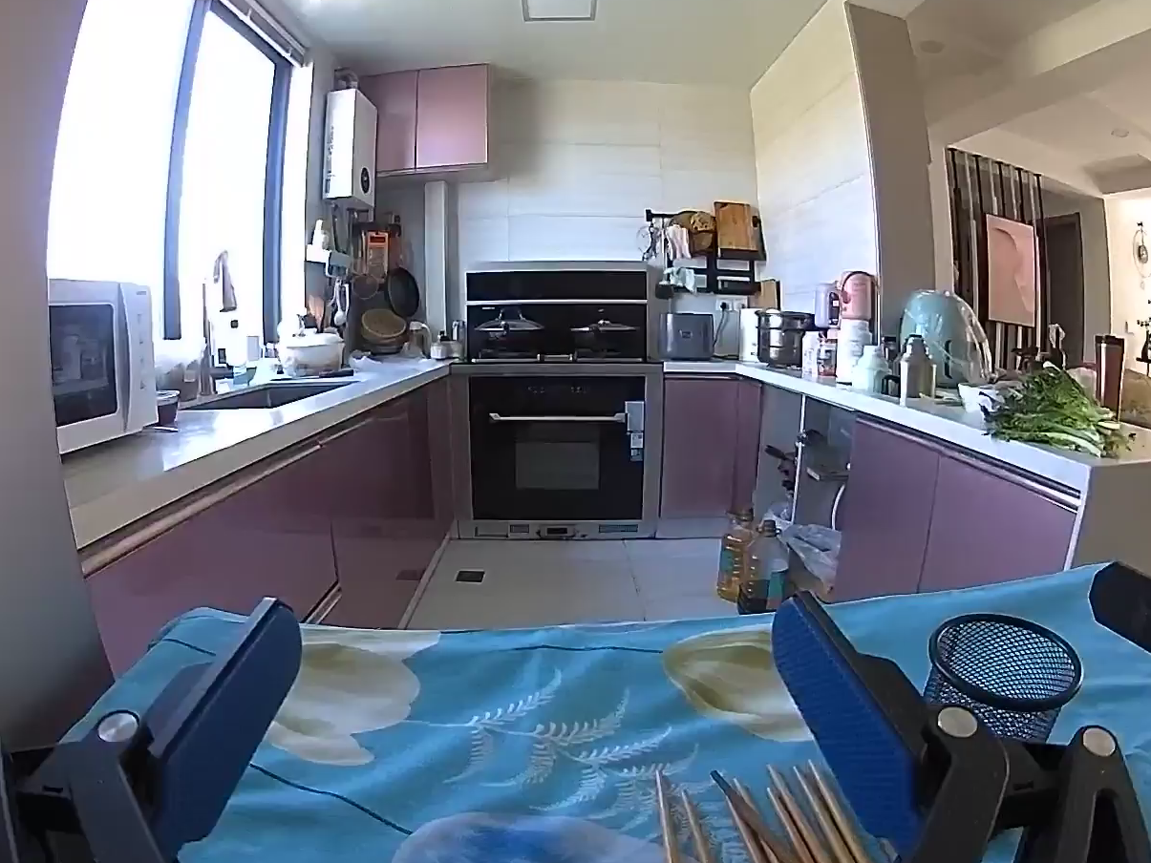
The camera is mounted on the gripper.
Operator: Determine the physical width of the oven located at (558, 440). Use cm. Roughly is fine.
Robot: 82 cm.
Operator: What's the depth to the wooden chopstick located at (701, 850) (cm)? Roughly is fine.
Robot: 22 cm.
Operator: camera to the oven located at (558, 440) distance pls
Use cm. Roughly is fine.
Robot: 253 cm.
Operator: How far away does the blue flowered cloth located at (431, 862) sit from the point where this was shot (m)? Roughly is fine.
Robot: 0.22 m.
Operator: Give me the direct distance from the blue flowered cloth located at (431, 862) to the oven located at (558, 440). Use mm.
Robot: 2325 mm.
